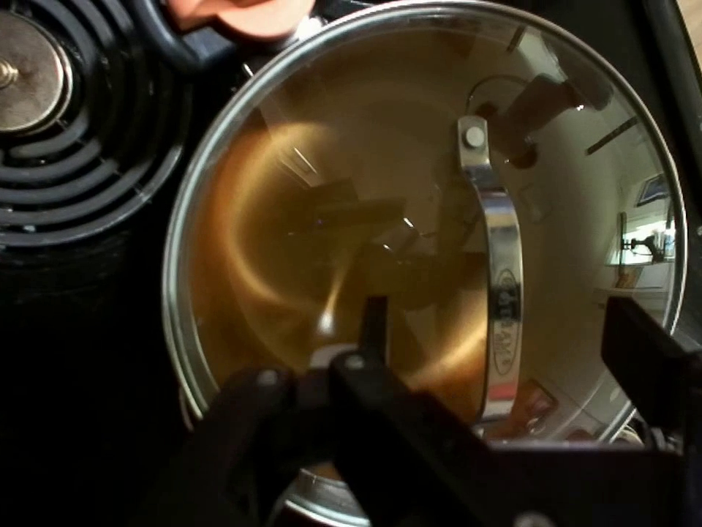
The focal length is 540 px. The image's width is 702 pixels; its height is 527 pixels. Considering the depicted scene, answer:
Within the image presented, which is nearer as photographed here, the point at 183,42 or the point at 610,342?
the point at 610,342

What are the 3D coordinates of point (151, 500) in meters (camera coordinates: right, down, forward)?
(-0.030, 0.036, 0.085)

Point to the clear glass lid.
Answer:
[363,147]

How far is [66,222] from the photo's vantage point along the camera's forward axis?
32.5cm

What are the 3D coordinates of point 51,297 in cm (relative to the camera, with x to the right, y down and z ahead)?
(-17.6, 2.0, 33.4)

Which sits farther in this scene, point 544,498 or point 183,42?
point 183,42

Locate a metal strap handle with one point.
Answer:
(502,293)

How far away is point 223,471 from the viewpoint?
89 millimetres

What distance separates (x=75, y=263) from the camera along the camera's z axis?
1.089 ft

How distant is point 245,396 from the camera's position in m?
0.11

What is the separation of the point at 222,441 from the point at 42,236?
27.8cm

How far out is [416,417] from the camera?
0.09m

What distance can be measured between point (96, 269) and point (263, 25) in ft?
0.69

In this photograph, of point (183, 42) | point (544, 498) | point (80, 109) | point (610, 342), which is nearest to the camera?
point (544, 498)

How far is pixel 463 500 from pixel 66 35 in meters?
0.33

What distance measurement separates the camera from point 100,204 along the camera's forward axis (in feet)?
1.06

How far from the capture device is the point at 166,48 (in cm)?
18.4

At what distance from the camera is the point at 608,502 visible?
3.15 inches
